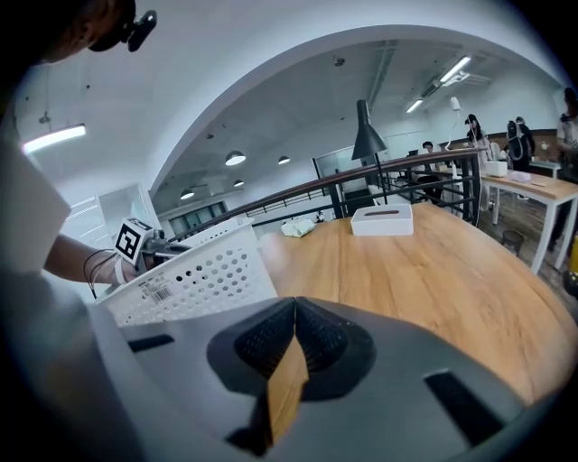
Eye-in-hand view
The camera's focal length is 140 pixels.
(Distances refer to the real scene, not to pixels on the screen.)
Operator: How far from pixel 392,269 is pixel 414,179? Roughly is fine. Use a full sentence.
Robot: Measured in 3D, the distance from pixel 414,179 to pixel 392,269 is 2899 millimetres.
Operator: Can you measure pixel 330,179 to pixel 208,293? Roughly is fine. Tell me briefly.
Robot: The straight-line distance between pixel 330,179 and pixel 208,293 is 1046 millimetres.
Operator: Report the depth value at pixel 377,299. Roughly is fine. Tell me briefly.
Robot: Pixel 377,299 has a depth from the camera of 226 millimetres.
